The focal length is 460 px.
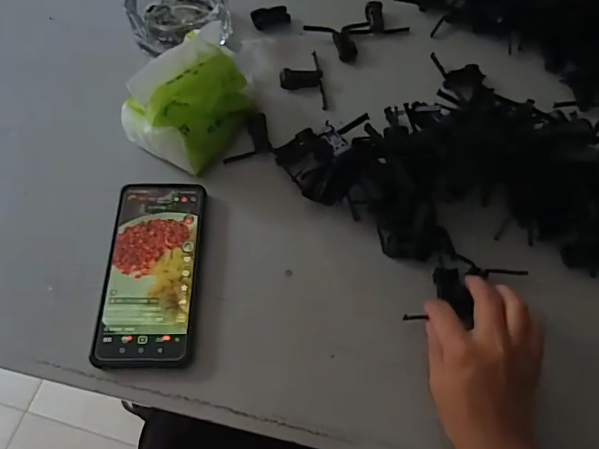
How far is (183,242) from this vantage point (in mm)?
415

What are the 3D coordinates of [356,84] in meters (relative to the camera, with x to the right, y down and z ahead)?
(0.067, -0.165, 0.536)

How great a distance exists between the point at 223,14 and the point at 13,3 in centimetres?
25.7

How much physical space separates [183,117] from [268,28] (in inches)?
8.36

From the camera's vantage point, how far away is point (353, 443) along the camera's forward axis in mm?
358

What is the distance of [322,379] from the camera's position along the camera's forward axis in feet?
1.246

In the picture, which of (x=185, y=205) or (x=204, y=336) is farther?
(x=185, y=205)

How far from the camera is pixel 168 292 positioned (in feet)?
1.283

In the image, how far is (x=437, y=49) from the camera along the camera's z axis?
0.559 m

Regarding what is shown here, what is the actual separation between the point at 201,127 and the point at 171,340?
0.202 meters

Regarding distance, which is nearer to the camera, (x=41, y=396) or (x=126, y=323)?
(x=126, y=323)

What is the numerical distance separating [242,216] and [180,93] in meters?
0.125

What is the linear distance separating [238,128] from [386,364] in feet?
0.910

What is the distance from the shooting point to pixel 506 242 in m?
0.445

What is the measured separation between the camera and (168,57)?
41.1 centimetres

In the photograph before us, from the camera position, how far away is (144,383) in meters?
0.369

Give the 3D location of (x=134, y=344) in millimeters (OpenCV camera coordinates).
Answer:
(-135, 98, 371)

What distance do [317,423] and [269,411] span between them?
40mm

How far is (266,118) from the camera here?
49.6cm

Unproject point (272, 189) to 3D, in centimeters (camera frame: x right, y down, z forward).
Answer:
(-2.7, -3.5, 45.5)

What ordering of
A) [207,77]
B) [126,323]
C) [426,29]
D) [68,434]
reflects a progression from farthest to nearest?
[68,434]
[426,29]
[207,77]
[126,323]

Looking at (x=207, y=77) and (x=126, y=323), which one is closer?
(x=126, y=323)

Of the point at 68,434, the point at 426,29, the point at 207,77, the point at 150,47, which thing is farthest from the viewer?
the point at 68,434
